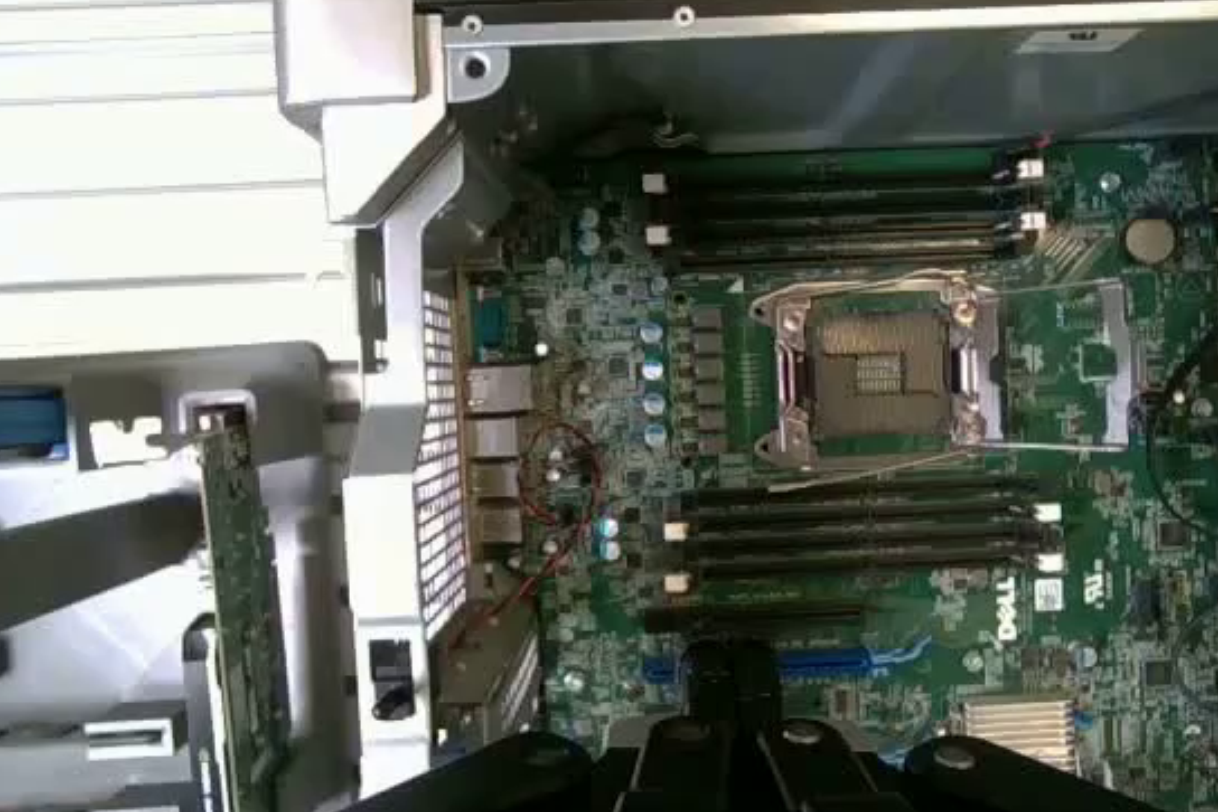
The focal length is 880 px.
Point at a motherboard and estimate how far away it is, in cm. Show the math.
Pixel: (813, 403)
Endpoints: (836, 154), (847, 722)
Span in pixels = √((847 − 836)² + (722 − 154)²) = 568 px
Real span ≈ 23.3 cm
Depth = focal length × real span / span in pixels = 880 × 23.3 / 568 = 36.1 cm
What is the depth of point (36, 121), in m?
0.374
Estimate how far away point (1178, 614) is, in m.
0.362
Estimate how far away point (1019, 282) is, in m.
0.357
